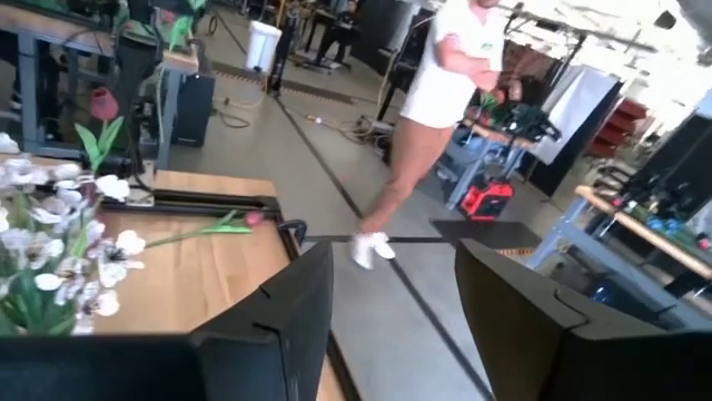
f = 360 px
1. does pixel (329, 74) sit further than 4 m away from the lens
Yes.
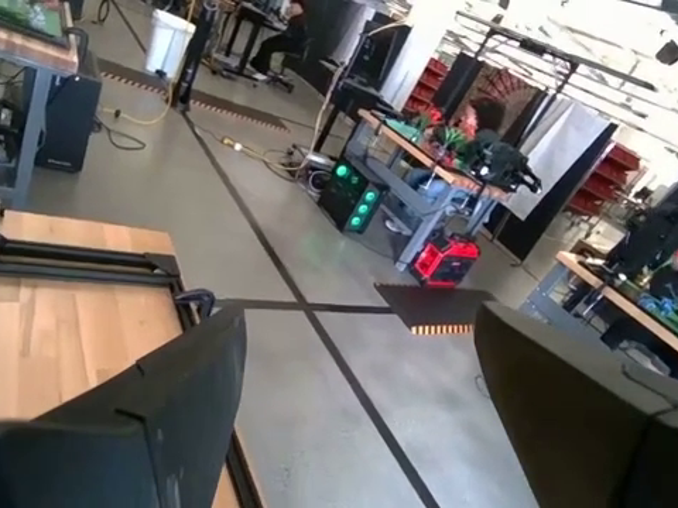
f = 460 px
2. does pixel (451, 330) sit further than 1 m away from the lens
Yes.
